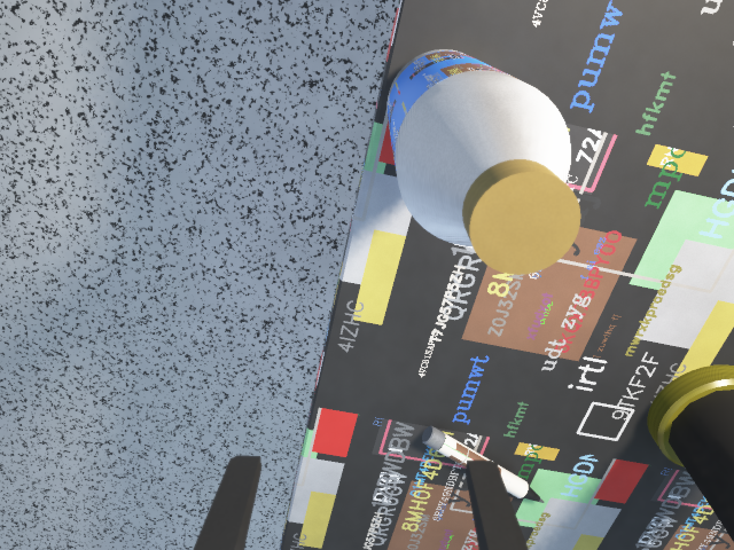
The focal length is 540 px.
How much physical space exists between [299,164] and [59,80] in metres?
0.43

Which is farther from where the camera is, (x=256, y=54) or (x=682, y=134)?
(x=256, y=54)

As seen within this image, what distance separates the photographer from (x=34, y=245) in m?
1.06

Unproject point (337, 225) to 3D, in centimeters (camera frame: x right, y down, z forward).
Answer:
(-5.7, -9.6, 103.6)

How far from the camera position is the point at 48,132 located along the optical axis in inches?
37.81

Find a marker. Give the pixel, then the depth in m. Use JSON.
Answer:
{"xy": [466, 452], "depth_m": 0.430}

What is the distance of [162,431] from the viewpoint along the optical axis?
127.1 centimetres

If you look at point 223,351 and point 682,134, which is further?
point 223,351

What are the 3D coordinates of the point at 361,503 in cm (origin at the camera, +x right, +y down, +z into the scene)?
(-0.5, 20.2, 47.3)

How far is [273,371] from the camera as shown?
1.19 meters

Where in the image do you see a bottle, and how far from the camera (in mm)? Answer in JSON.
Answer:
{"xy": [470, 138], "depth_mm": 169}

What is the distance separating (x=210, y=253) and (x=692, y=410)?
2.886 feet

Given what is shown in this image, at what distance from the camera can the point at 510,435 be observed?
1.436 feet

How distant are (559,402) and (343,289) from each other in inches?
7.70

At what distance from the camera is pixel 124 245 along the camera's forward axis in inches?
41.66

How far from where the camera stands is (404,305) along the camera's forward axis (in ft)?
1.26

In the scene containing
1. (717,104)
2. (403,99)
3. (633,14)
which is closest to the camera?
(403,99)

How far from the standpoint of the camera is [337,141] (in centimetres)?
96.5

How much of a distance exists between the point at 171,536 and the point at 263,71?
1.22 metres
